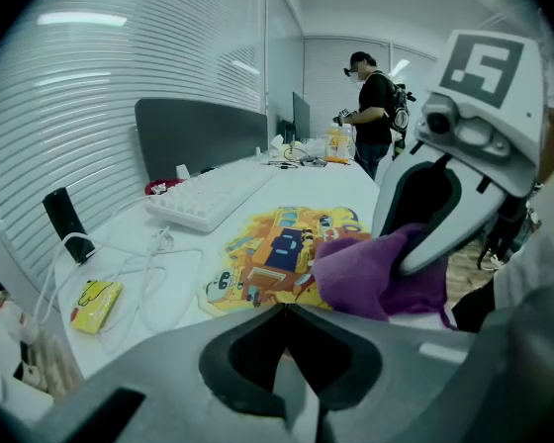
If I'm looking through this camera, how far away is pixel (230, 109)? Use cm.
around 53.4 cm
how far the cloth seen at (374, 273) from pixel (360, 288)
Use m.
around 0.015 m
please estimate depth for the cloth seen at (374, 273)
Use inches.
around 3.1 in
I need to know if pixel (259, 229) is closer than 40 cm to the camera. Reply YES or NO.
YES
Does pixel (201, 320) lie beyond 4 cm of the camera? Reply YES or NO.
YES
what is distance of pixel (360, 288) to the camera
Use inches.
around 2.9 in
